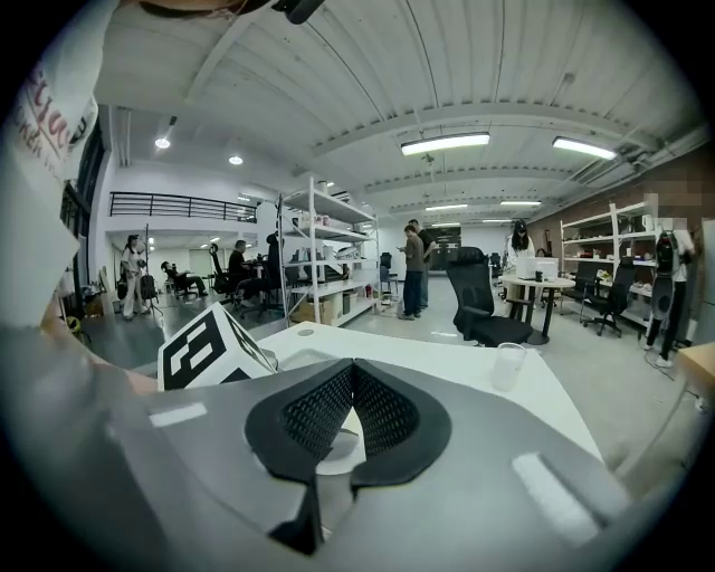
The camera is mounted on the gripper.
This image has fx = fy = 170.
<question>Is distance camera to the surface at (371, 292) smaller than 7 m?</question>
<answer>Yes.</answer>
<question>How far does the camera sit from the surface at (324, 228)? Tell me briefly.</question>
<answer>Looks like 1.43 m.</answer>
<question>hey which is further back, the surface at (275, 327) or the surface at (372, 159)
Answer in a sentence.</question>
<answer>That would be the surface at (372, 159).</answer>
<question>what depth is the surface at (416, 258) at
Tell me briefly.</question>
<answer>Somewhere near 2.09 m.</answer>
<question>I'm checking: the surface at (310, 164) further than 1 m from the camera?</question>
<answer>Yes.</answer>
